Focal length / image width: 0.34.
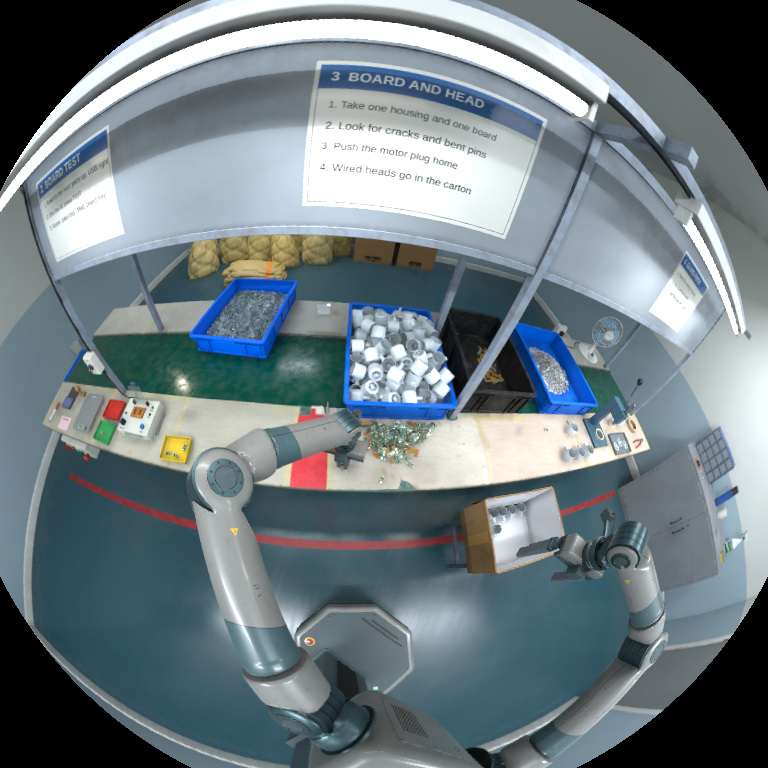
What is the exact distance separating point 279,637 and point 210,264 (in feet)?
12.53

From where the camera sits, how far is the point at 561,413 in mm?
1130

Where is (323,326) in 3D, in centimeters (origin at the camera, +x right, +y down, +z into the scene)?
(-30.1, -28.6, 124.4)

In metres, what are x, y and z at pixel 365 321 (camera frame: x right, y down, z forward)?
(-0.076, -0.258, 1.046)

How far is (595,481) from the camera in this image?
67.80 inches

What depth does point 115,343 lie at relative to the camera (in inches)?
37.44

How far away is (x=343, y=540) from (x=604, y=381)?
2.08m

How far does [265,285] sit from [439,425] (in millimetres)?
1187

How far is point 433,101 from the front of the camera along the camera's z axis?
0.785 ft

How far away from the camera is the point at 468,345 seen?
1.32m

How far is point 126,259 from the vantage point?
5.834ft

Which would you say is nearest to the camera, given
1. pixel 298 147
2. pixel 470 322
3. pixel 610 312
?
pixel 298 147

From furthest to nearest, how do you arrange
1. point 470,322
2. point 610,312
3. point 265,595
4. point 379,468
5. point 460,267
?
point 610,312 > point 470,322 > point 460,267 > point 379,468 > point 265,595

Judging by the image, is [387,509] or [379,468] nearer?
[379,468]

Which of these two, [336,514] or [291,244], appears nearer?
[336,514]

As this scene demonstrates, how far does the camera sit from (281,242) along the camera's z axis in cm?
272.7

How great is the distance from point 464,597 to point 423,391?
130.2 centimetres

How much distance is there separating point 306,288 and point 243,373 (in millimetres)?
2061

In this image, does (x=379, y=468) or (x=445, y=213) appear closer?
(x=445, y=213)

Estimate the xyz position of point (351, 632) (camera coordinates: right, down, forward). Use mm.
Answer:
(-147, 1124, 781)

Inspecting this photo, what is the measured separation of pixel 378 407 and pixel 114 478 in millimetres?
2093

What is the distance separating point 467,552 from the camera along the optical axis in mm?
1018

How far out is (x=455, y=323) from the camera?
1.32 m
